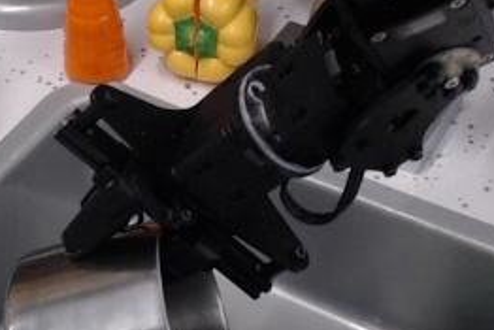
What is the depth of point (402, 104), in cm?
33.9
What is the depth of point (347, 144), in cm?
35.4
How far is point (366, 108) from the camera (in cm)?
34.0
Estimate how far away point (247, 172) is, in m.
0.385
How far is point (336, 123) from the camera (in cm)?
35.7
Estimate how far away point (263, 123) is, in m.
0.369
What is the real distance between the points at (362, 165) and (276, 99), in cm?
3.5
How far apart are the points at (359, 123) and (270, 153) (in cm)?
3.4
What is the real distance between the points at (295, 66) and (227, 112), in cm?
3.9
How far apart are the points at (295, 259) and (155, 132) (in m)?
0.069
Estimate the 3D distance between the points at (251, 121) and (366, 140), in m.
0.038
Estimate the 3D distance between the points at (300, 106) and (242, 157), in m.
0.032
